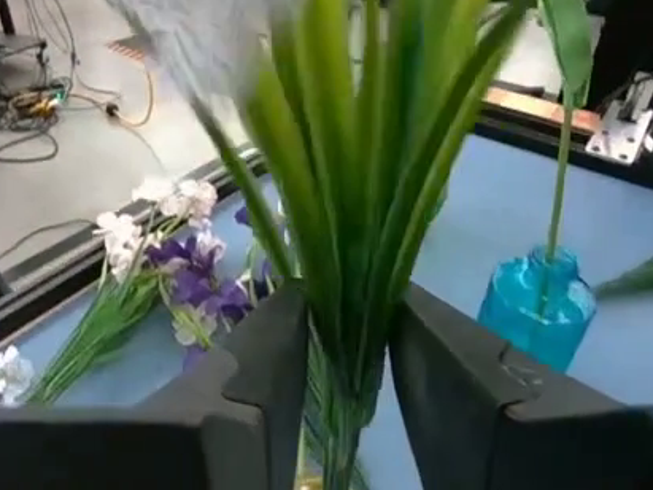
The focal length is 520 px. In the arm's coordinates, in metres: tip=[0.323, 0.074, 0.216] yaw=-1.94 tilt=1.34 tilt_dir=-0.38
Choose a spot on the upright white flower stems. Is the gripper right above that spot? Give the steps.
Upright white flower stems: at (343, 237)
Where the gripper would land: (349, 299)
Gap right in the picture ≈ -0.003 m
Gap up in the picture ≈ -0.001 m
Picture right, in the arm's axes = (cos(yaw), sin(yaw)) = (cos(-1.94), sin(-1.94)) = (-0.361, -0.933)
Picture up, in the arm's axes = (-sin(yaw), cos(yaw)) = (0.933, -0.361)
Move = gap right * picture right + gap up * picture up = -0.003 * (-0.361, -0.933) + (-0.001) * (0.933, -0.361) = (0.000, 0.003) m
New position = tip + move = (0.323, 0.074) + (0.000, 0.003) = (0.323, 0.077) m
Distance to move = sqrt(0.000^2 + 0.003^2) = 0.003 m
Lined up (within 0.02 m)? 0.003 < 0.02, so yes
